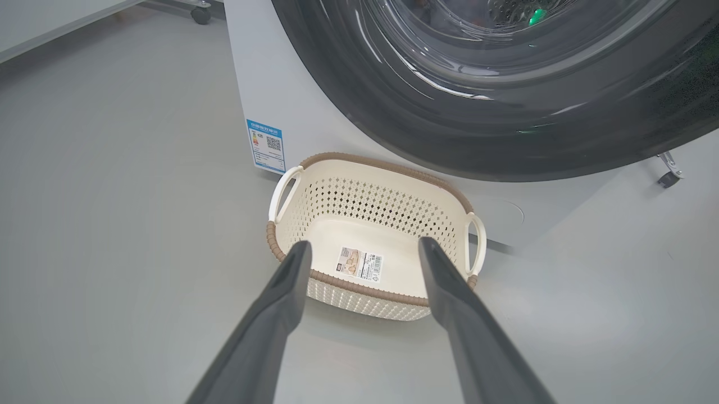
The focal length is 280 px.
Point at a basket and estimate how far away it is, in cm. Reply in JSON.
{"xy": [370, 197], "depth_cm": 49.3}
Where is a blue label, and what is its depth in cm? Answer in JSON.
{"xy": [265, 145], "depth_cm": 49.2}
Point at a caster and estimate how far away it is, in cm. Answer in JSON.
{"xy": [668, 179], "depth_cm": 81.5}
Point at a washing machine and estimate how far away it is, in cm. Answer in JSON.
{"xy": [253, 73], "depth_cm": 39.4}
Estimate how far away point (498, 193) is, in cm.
44.5
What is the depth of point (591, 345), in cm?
46.6
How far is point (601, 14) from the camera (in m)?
0.27
